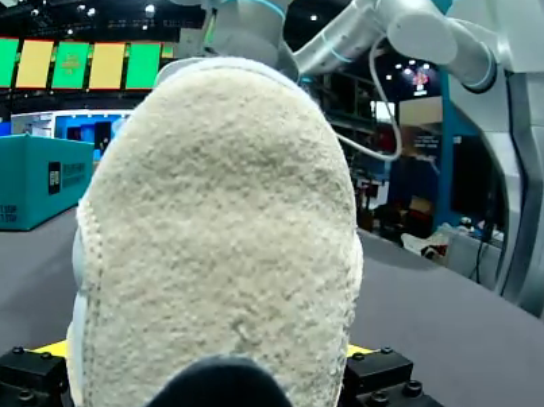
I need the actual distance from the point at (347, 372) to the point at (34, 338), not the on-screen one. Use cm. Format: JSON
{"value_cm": 16.9}

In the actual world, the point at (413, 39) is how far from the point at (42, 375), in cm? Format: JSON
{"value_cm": 58.6}

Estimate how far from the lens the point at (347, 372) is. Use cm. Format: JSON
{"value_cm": 7.4}

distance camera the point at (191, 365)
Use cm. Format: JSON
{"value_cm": 4.5}

